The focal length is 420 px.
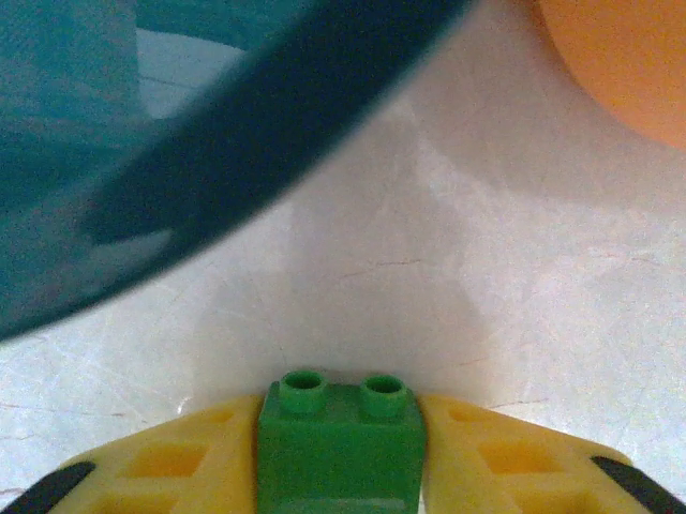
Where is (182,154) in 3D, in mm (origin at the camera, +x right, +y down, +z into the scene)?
(-31, -21, 84)

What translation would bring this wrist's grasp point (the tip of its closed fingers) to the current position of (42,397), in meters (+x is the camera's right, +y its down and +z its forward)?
(-0.067, -0.004, 0.001)

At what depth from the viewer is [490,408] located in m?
0.09

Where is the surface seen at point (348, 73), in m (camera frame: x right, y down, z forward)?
(0.002, -0.036, 0.081)

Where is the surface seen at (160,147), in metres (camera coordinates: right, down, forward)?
(-0.035, -0.022, 0.083)

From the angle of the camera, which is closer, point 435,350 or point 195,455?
point 195,455

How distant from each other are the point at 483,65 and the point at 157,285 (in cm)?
7.9

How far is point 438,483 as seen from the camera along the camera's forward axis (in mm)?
75

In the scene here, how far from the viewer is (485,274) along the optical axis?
0.286ft

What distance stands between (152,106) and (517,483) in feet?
0.29

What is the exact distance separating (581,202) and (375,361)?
0.05 metres

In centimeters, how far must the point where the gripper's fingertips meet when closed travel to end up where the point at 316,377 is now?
1.4

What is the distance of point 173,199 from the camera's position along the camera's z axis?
0.280 ft

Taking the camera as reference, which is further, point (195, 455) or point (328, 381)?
point (328, 381)

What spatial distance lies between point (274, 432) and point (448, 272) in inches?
1.82

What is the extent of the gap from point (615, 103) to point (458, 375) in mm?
60

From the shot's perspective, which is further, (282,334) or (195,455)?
(282,334)

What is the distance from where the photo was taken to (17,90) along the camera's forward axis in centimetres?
8.0

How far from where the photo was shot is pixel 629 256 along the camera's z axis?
0.09 m

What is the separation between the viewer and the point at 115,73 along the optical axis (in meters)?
0.08

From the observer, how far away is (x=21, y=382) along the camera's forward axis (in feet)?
0.30

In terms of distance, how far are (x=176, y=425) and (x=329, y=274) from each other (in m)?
0.04

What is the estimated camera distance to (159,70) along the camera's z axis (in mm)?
80

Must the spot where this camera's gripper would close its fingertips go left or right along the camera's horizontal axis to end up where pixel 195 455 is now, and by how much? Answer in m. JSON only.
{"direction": "left", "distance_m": 0.024}
